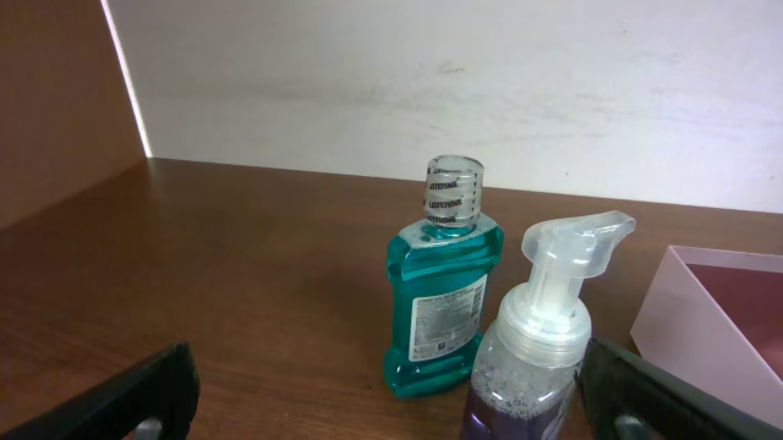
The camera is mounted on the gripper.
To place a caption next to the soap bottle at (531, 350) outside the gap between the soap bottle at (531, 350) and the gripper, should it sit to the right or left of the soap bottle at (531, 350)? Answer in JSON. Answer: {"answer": "right"}
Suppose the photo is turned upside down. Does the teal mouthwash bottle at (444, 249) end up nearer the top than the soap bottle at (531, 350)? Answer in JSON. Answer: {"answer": "no"}
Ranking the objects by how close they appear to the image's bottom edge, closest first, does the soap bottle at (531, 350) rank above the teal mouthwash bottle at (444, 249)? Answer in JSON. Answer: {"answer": "yes"}
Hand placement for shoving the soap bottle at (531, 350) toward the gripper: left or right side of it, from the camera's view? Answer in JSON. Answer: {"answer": "right"}
